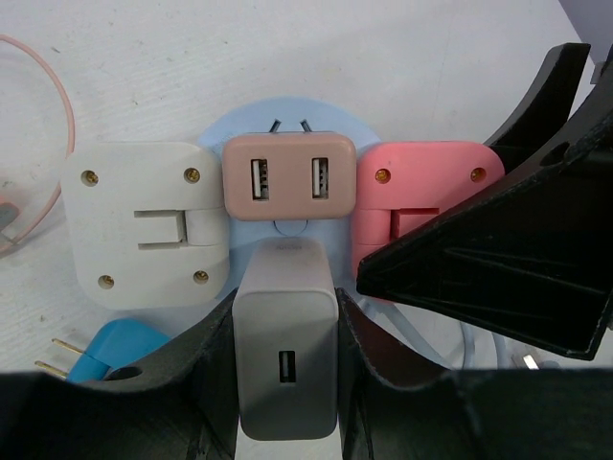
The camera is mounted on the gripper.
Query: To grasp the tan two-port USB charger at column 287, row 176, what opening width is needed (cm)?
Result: 2.7 cm
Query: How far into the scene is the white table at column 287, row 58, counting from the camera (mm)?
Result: 289 mm
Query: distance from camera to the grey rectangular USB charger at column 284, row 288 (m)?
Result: 0.109 m
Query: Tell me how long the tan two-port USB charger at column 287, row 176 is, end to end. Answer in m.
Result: 0.041 m
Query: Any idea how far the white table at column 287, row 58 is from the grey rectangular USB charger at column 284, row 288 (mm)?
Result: 235 mm
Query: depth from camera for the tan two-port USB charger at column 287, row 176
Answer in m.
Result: 0.114 m
